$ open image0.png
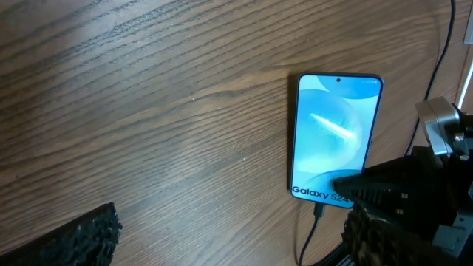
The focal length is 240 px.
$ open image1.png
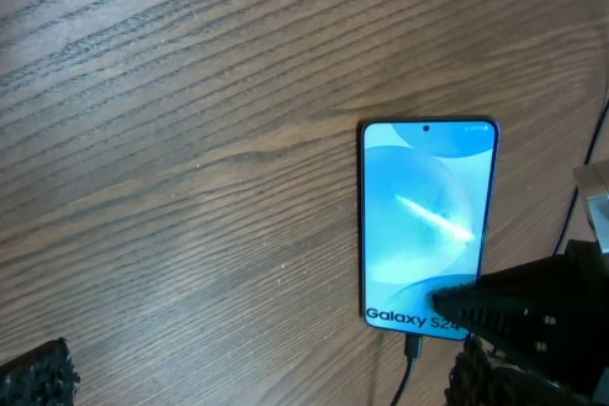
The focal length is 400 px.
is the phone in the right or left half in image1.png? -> Right
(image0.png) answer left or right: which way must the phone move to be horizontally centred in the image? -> Left
